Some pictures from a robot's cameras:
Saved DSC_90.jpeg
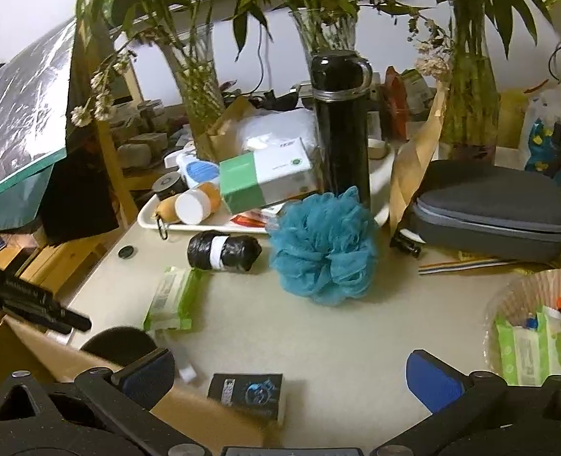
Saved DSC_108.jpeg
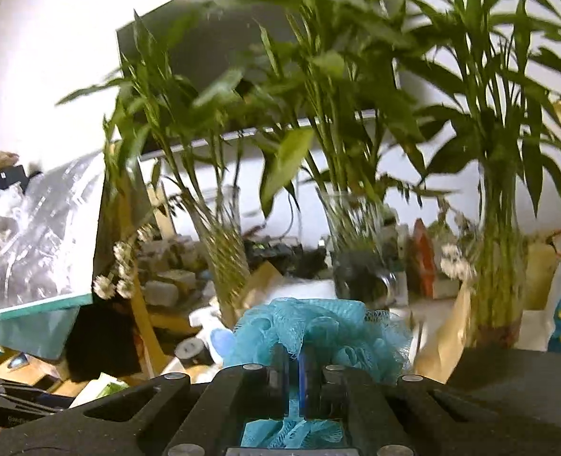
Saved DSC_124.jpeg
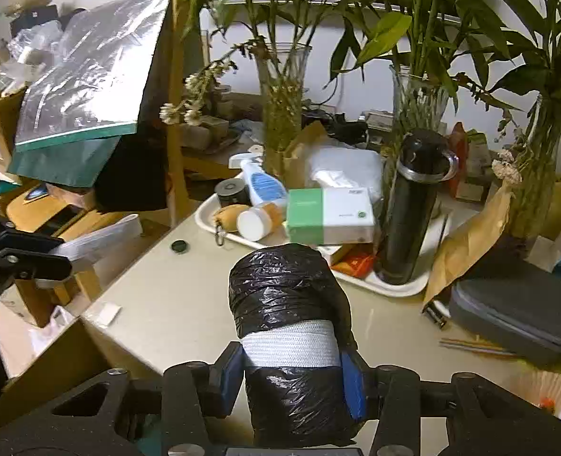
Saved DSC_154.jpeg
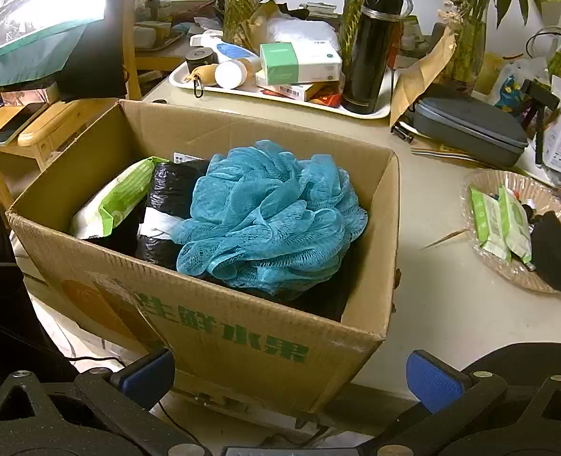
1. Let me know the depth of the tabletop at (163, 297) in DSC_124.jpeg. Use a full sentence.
The camera's distance to the tabletop at (163, 297) in DSC_124.jpeg comes out to 532 mm.
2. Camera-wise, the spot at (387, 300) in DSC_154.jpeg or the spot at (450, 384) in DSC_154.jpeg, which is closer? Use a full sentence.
From the camera's viewpoint, the closer of the spot at (387, 300) in DSC_154.jpeg and the spot at (450, 384) in DSC_154.jpeg is the spot at (450, 384) in DSC_154.jpeg.
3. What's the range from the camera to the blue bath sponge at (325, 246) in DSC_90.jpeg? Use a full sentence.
From where the picture was taken, the blue bath sponge at (325, 246) in DSC_90.jpeg is about 379 mm away.
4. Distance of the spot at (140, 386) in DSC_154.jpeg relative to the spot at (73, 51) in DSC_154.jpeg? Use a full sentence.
The vector from the spot at (73, 51) in DSC_154.jpeg to the spot at (140, 386) in DSC_154.jpeg has a length of 795 mm.
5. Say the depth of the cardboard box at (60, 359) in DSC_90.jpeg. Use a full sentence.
The scene depth at the cardboard box at (60, 359) in DSC_90.jpeg is 219 mm.
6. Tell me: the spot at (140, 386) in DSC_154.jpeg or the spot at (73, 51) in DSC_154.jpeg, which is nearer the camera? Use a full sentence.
Between the spot at (140, 386) in DSC_154.jpeg and the spot at (73, 51) in DSC_154.jpeg, the one that comes first in depth is the spot at (140, 386) in DSC_154.jpeg.
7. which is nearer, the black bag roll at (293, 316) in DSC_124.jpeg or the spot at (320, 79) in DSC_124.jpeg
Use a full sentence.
Comparing the black bag roll at (293, 316) in DSC_124.jpeg with the spot at (320, 79) in DSC_124.jpeg, the nearer to the camera is the black bag roll at (293, 316) in DSC_124.jpeg.
